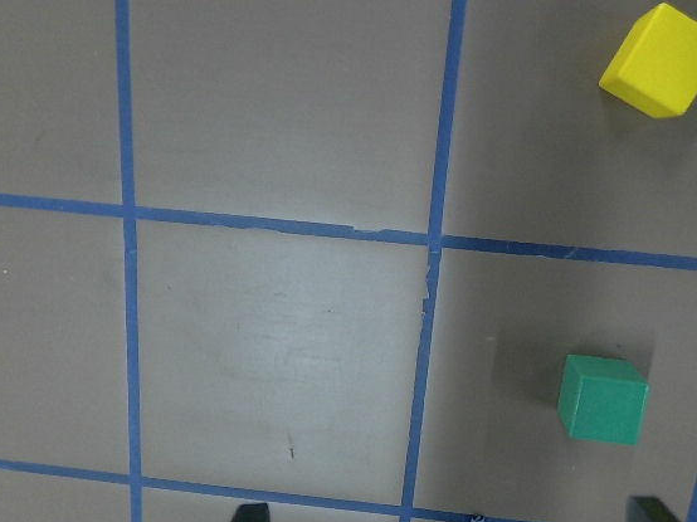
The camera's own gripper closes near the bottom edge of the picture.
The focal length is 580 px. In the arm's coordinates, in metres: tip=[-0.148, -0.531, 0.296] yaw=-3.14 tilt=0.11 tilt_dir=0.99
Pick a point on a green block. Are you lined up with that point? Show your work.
Green block: at (603, 393)
Going straight down, the gripper lands at: (440, 297)
Error right in the image ~ 0.115 m
Error up in the image ~ -0.060 m
Image right, in the arm's axes = (cos(yaw), sin(yaw)) = (cos(-3.14), sin(-3.14)) = (-1.000, -0.002)
Image up, in the arm's axes = (-sin(yaw), cos(yaw)) = (0.002, -1.000)
Move = error right * image right + error up * image up = 0.115 * (-1.000, -0.002) + (-0.060) * (0.002, -1.000) = (-0.115, 0.060) m
Target = tip + move = (-0.148, -0.531) + (-0.115, 0.060) = (-0.263, -0.471) m
Length of the move = sqrt((-0.115)**2 + 0.060**2) = 0.130 m
Lined up (within 0.02 m)? 0.130 >= 0.02, so no
